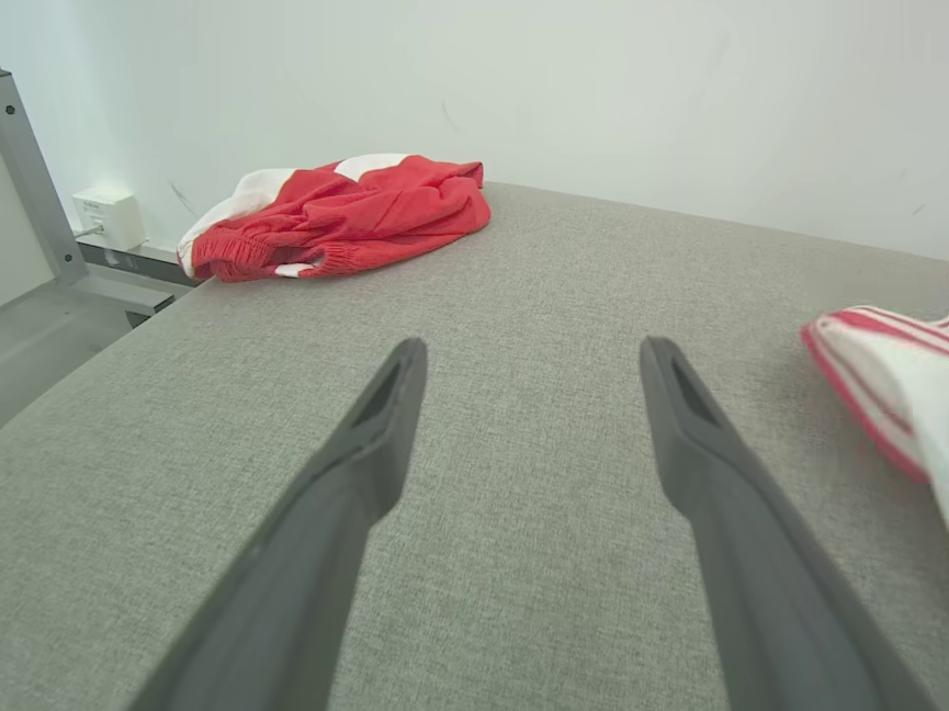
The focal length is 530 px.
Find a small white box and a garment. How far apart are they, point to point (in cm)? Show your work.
Small white box: at (104, 205), depth ≈ 80.1 cm
Garment: at (334, 219), depth ≈ 33.1 cm
Offset across the image ≈ 55.8 cm
Depth offset = 80.1 - 33.1 = 47.0 cm
Total distance = √(offset across the image² + depth offset²) = √(55.8² + 47.0²) = 73.0 cm
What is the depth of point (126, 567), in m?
0.191
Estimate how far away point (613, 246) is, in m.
0.396
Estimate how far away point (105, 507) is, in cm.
20.9
